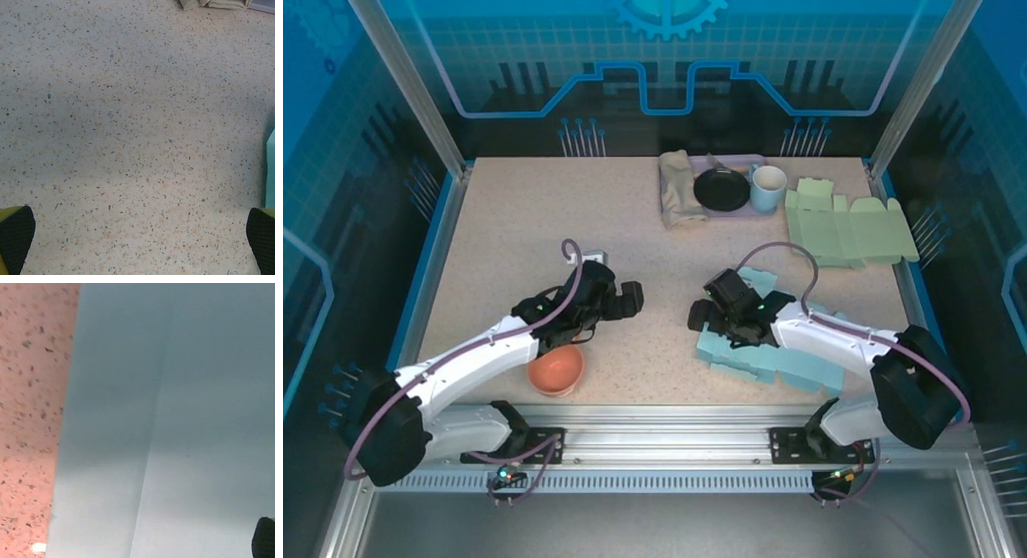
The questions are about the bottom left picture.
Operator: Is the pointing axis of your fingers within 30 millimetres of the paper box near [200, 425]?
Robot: nope
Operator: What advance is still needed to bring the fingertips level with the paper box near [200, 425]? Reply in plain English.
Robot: Still 46 millimetres.
